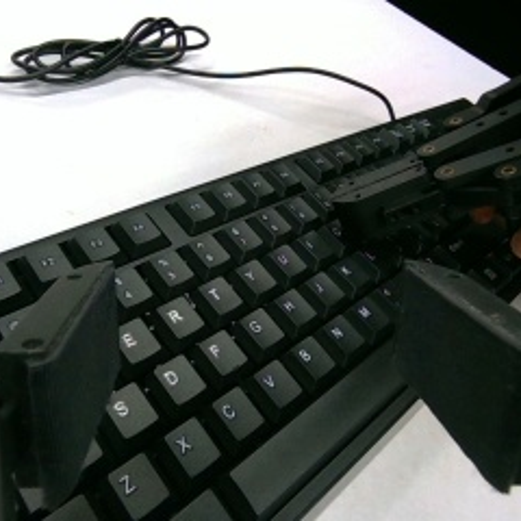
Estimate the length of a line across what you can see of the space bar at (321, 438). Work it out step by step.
Real size ≈ 1.7 cm
Edge pixels: (300, 413), (335, 454)
Size in pixels = √((335 − 300)² + (454 − 413)²) = 54 px
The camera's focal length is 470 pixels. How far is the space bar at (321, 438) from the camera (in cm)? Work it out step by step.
Depth = focal length × real size ÷ size in pixels = 470 × 1.7 ÷ 54 = 14.8 cm
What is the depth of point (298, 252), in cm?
20.7
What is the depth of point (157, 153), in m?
0.258
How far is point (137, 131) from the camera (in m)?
0.265
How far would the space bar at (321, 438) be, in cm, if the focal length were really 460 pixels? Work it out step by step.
Depth = focal length × real size ÷ size in pixels = 460 × 1.7 ÷ 54 = 14.5 cm
